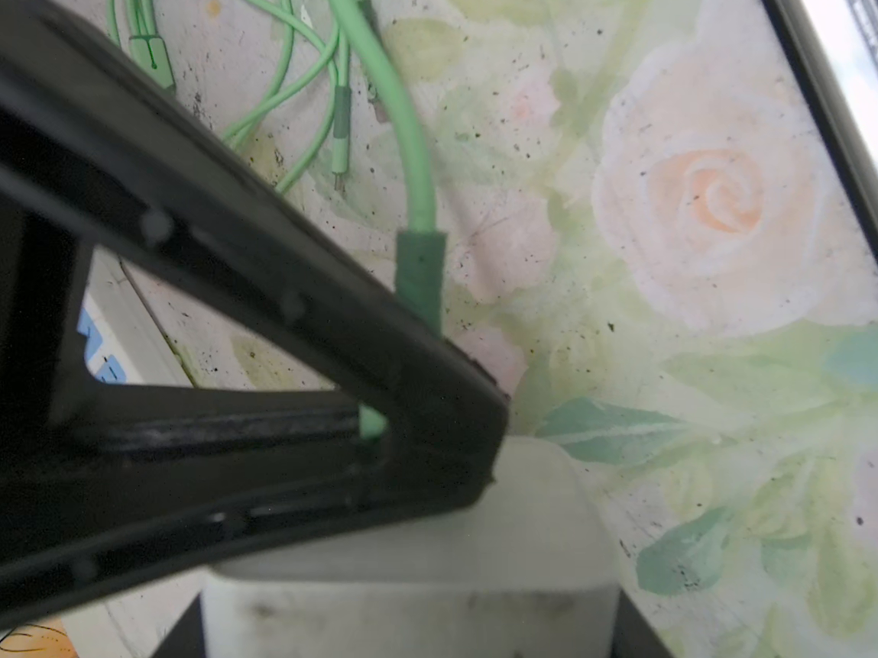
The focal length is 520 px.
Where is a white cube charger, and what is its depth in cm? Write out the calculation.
Pixel: (409, 636)
Edge pixels: (202, 599), (617, 599)
Size in the image = 617 - 202 = 415 px
Physical size ~ 5.4 cm
Distance from the camera = focal length * physical size / size in the image = 520 * 5.4 / 415 = 6.8 cm
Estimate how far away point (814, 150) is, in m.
0.143
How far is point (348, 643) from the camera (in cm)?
6.7
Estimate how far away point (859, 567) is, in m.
0.166
